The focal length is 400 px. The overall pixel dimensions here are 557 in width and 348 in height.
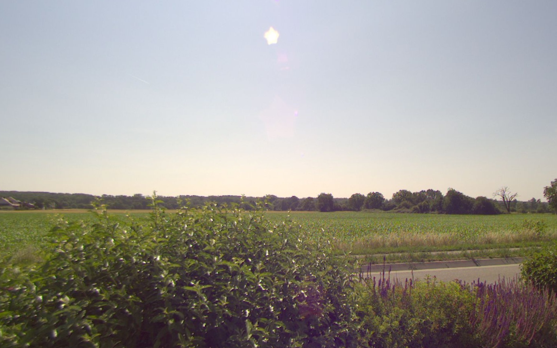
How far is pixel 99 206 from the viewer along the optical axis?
2.32m

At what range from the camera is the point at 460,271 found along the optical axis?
28.8 ft

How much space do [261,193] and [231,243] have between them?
0.43m

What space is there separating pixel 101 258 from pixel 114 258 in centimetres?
33

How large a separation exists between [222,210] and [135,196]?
51 centimetres

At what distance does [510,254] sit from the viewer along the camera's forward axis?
36.7 ft

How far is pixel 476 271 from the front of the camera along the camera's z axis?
893cm

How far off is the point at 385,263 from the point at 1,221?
51864 mm

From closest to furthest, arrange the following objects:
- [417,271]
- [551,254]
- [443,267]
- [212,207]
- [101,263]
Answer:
[212,207]
[551,254]
[417,271]
[443,267]
[101,263]

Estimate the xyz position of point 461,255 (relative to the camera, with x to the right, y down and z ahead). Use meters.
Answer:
(5.19, 2.22, 10.83)

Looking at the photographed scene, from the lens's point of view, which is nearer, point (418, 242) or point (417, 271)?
point (417, 271)

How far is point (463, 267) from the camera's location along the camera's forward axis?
9.58 metres

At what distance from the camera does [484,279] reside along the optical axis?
25.8ft

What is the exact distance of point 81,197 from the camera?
222 centimetres

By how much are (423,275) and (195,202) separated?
717 centimetres

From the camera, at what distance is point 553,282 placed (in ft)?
16.2

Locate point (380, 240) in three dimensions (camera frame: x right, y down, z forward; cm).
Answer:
(398, 251, 1513)

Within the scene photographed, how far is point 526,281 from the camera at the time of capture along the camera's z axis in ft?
15.3

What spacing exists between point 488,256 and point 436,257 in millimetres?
1730

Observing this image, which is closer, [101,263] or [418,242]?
[101,263]

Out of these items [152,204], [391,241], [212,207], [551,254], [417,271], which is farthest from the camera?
[391,241]

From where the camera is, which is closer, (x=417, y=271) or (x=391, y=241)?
(x=417, y=271)

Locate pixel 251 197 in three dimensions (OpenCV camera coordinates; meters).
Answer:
(-0.20, 0.17, 2.99)
